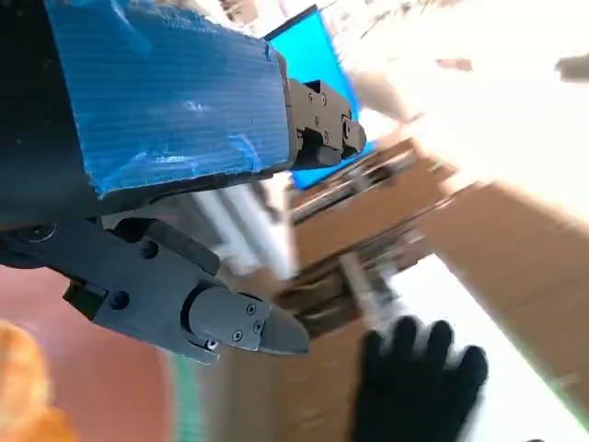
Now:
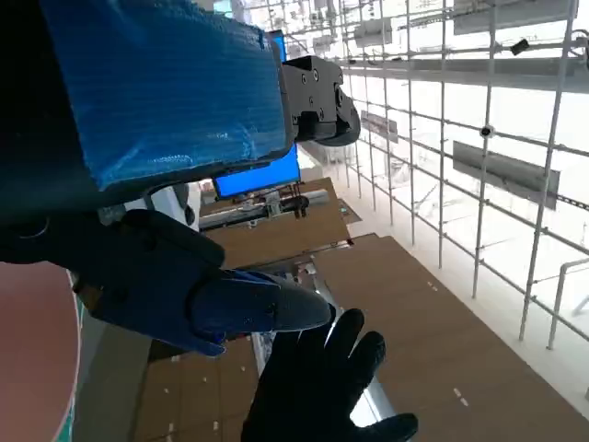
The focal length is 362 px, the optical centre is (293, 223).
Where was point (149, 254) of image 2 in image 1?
on the gripper
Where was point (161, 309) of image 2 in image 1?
moved
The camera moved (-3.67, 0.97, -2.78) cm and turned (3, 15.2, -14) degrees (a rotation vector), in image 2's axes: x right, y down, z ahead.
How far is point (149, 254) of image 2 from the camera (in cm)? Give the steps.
In image 1: it moves with the camera, so can't triangulate
Estimated depth ~ 8.7 cm
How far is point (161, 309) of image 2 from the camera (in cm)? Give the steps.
In image 1: it moved, so can't triangulate
Estimated depth ~ 8.9 cm
